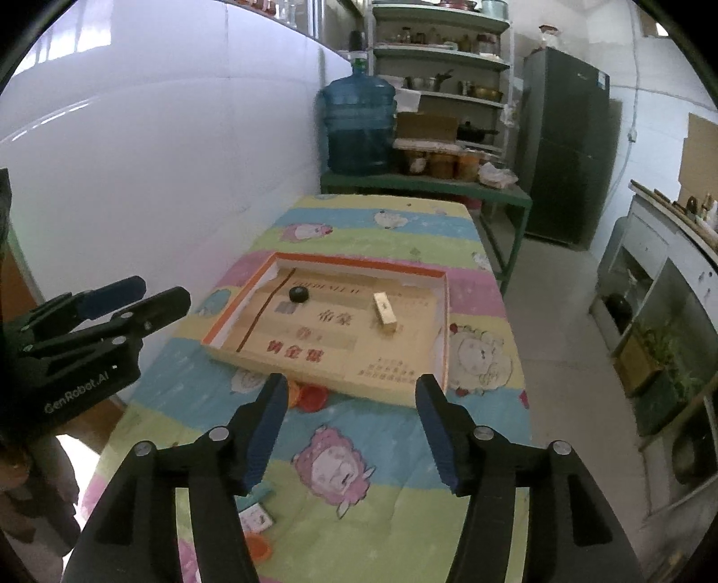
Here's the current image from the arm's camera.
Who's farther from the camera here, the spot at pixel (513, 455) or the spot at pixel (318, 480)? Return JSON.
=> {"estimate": "spot at pixel (318, 480)"}
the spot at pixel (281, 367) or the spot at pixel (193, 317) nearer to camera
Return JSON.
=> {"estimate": "spot at pixel (281, 367)"}
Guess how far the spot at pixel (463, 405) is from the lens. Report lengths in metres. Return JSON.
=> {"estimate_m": 0.281}
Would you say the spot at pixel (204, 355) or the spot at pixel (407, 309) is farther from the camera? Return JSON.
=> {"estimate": "spot at pixel (407, 309)"}
